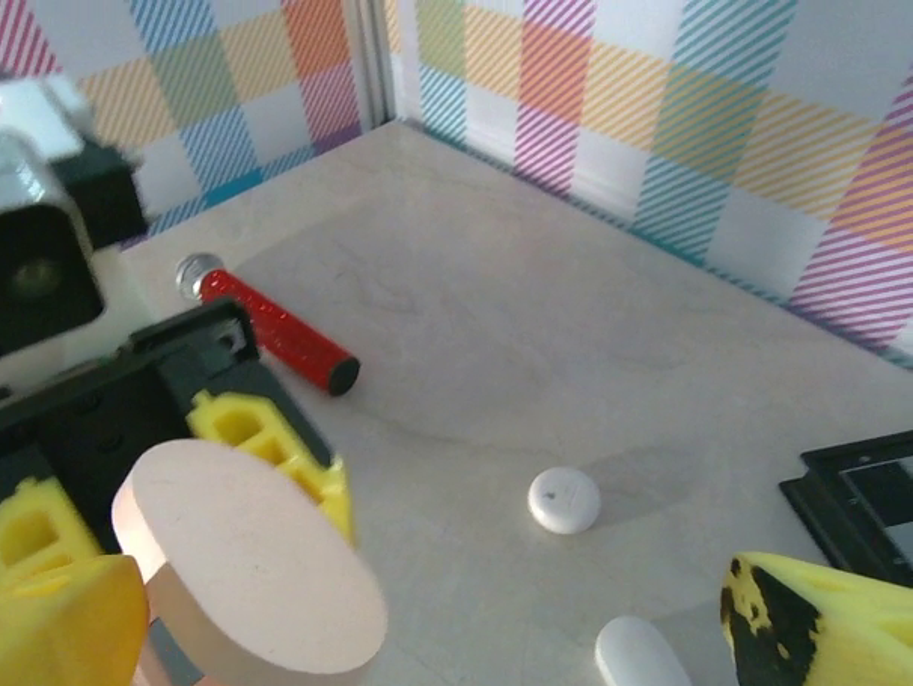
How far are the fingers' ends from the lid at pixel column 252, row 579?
31 millimetres
